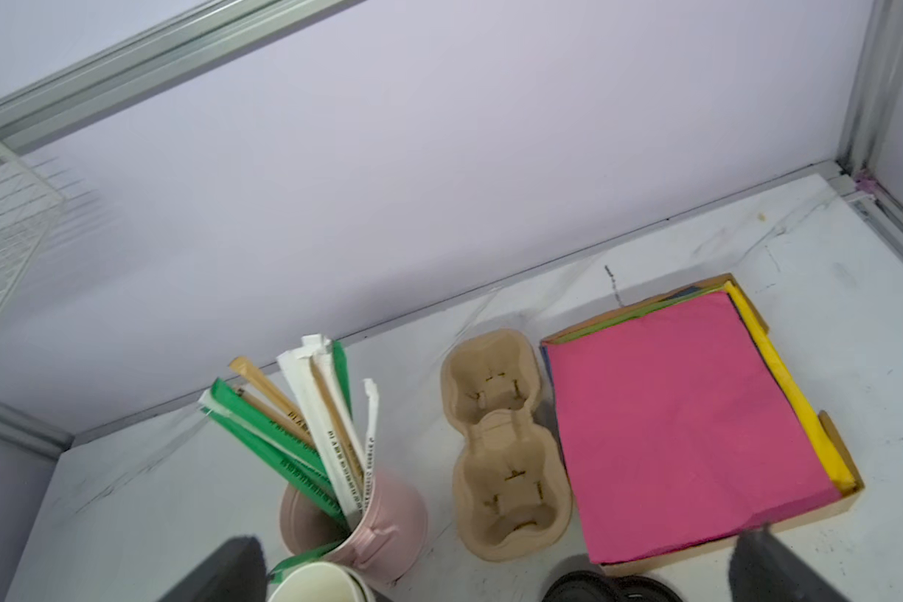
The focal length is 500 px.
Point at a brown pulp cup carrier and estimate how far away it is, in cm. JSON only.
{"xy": [505, 452], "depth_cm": 48.0}
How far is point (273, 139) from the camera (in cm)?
48.6
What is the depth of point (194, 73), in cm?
42.2
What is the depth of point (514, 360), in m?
0.552
